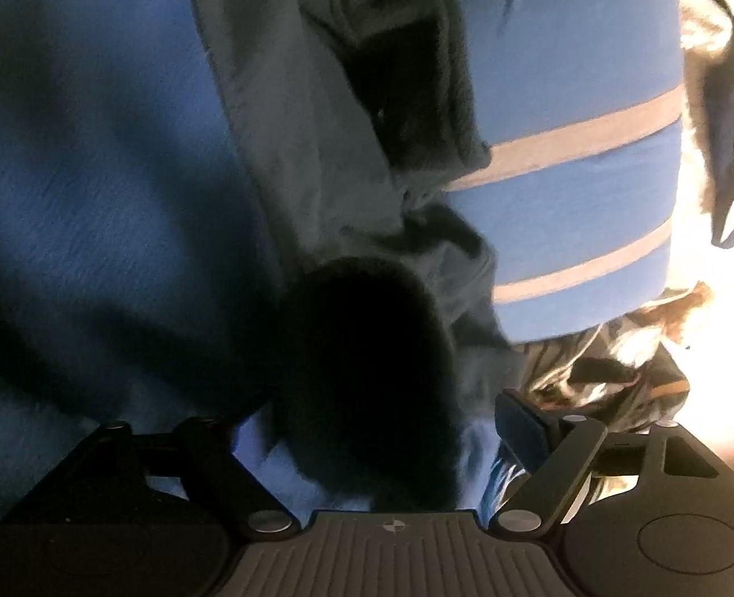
distance camera pixel (663, 18)
Answer: 25.4 centimetres
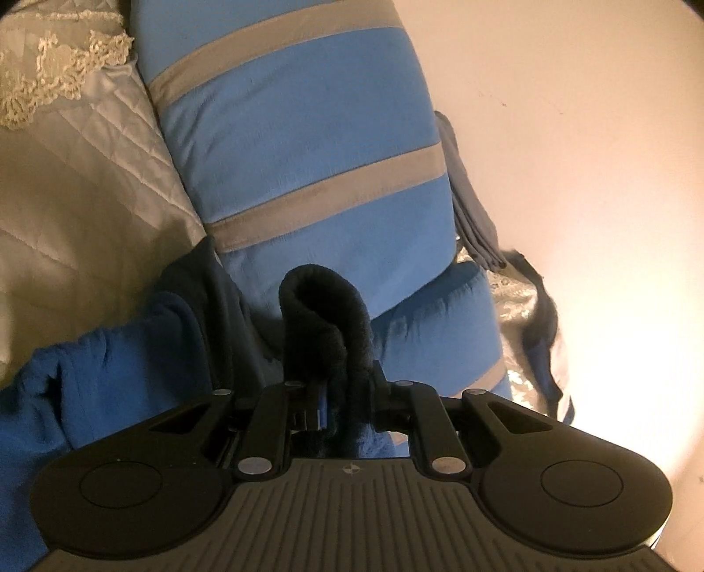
distance camera pixel (556, 138)
Answer: 60.9 centimetres
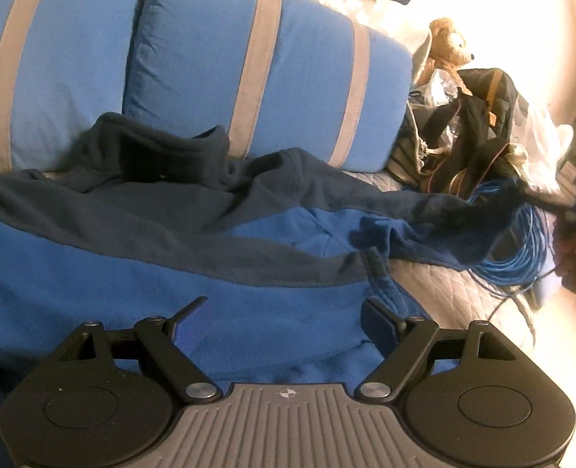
distance camera pixel (158, 247)
Answer: 25.5 centimetres
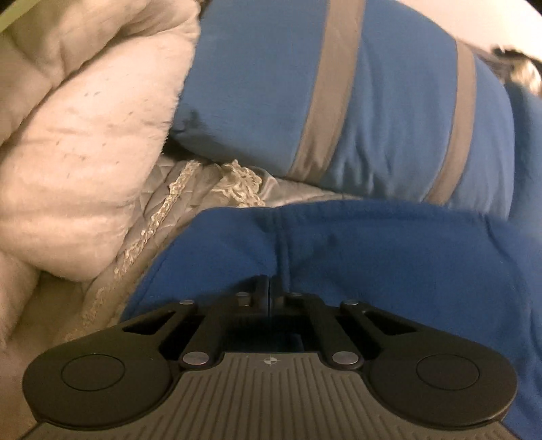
distance camera pixel (101, 372)
Answer: 4.7 centimetres
